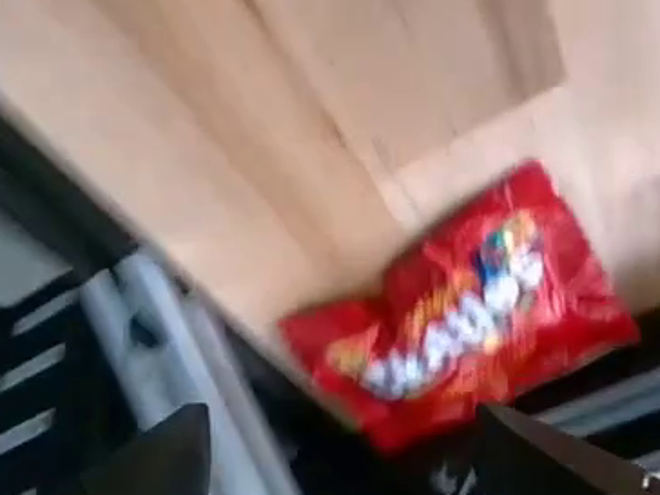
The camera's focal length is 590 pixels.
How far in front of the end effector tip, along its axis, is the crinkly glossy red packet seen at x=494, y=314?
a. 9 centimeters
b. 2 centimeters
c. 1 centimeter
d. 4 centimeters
d
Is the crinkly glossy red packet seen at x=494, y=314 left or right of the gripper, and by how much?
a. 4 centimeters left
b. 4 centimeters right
b
